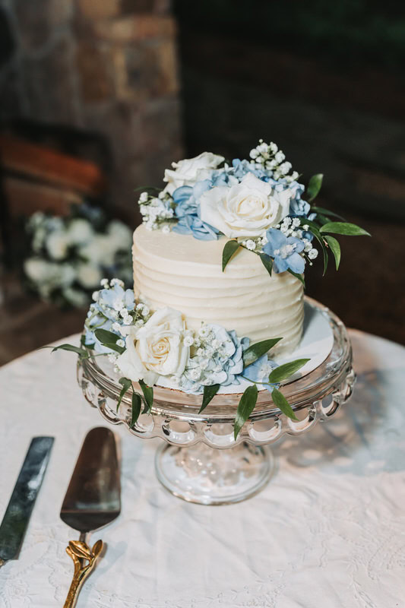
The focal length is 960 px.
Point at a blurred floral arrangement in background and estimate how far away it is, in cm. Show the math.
Pixel: (75, 254)
Edge pixels: (23, 273), (131, 234)
Span in pixels = sqrt((131 - 23)^2 + (273 - 234)^2) = 115 px
Real span ≈ 25.7 cm
Depth = focal length * real span / span in pixels = 960 * 25.7 / 115 = 214.5 cm
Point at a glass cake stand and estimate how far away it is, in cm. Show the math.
Pixel: (210, 432)
Edge pixels: (105, 419), (349, 396)
Span in pixels = sqrt((349 - 105)^2 + (419 - 396)^2) = 245 px
Real span ≈ 24.4 cm
Depth = focal length * real span / span in pixels = 960 * 24.4 / 245 = 95.6 cm
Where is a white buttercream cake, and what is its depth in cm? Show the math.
Pixel: (218, 289)
Edge pixels: (133, 252), (302, 322)
Span in pixels = sqrt((302 - 133)^2 + (322 - 252)^2) = 183 px
Real span ≈ 17.6 cm
Depth = focal length * real span / span in pixels = 960 * 17.6 / 183 = 92.3 cm
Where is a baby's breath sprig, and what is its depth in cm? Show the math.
Pixel: (273, 161)
Edge pixels: (256, 147), (295, 179)
Span in pixels = sqrt((295 - 256)^2 + (179 - 147)^2) = 50 px
Real span ≈ 5.1 cm
Depth = focal length * real span / span in pixels = 960 * 5.1 / 50 = 97.9 cm
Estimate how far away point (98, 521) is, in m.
0.951
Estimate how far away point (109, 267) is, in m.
2.130
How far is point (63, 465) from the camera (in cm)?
104.1
